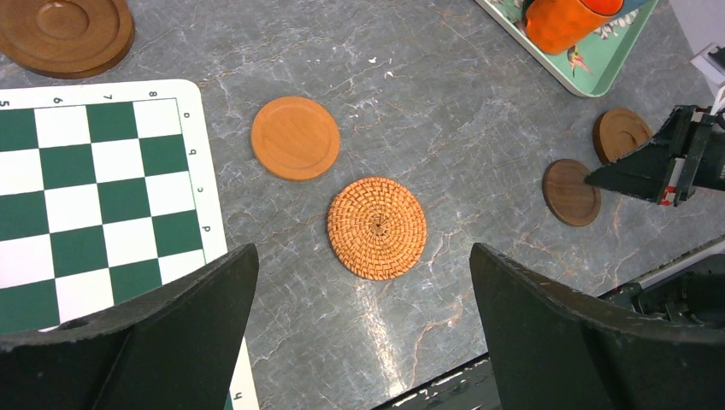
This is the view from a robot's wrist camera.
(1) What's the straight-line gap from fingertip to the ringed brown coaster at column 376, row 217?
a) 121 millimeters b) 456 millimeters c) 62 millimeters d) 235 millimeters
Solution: d) 235 millimeters
